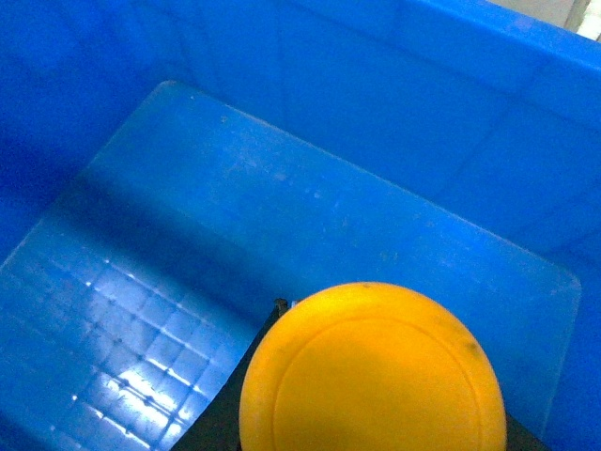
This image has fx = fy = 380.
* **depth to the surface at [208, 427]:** 0.064 m
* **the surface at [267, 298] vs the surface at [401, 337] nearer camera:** the surface at [401, 337]
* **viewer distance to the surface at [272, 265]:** 0.292 m
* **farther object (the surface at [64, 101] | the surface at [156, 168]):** the surface at [156, 168]
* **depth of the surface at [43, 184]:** 0.289 m
